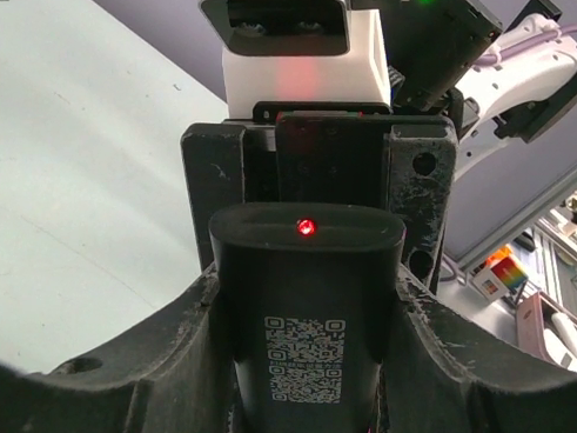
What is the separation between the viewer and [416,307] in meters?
0.100

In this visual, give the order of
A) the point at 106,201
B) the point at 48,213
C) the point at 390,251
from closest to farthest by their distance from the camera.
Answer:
the point at 390,251, the point at 48,213, the point at 106,201

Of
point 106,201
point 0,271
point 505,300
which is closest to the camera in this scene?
point 0,271

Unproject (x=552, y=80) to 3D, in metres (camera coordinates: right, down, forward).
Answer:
(0.224, -0.115, 0.409)

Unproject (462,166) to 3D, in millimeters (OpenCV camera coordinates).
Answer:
(193, -55, 547)

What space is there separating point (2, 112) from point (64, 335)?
30.4cm

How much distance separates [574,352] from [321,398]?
102.1 centimetres

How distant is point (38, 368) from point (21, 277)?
54.1 centimetres

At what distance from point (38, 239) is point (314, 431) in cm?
50.7

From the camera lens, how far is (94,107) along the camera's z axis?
2.358 ft

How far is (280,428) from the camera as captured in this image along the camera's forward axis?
0.403 feet

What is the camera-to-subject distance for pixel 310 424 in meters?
0.121

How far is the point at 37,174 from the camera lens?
60.0 centimetres

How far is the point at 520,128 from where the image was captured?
48.4 cm

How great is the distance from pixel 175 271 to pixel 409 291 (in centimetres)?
53.5

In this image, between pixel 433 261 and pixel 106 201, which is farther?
pixel 106 201

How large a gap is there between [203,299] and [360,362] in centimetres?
3.4

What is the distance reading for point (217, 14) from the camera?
14.6 centimetres

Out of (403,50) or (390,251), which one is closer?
(390,251)

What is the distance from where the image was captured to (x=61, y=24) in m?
0.799

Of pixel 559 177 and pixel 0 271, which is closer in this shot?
pixel 0 271

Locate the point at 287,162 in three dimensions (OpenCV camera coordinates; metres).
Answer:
(0.000, -0.019, 0.178)

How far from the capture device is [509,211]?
0.877 metres
